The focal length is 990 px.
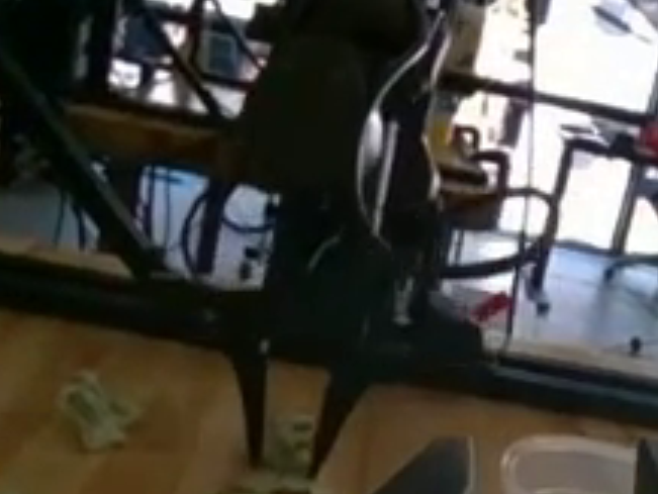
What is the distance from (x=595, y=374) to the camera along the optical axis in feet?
2.615

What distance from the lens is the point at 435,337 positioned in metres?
0.535

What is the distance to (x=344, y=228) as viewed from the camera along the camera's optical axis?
0.479 m

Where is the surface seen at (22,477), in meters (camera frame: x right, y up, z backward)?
(-0.153, -0.118, -0.522)

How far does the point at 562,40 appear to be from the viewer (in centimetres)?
445.2

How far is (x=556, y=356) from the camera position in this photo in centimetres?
84.0

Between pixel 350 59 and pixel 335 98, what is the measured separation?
0.022m

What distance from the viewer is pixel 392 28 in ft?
1.695

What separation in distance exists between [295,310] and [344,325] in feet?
0.084

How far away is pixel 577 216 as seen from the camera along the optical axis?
4.441 meters

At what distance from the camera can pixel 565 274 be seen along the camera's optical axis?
4471mm

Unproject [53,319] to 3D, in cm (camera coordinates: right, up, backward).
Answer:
(-19.8, -5.5, -76.2)

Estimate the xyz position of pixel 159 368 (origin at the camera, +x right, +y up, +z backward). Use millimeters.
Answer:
(-113, -84, -700)

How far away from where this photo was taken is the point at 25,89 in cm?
75.5
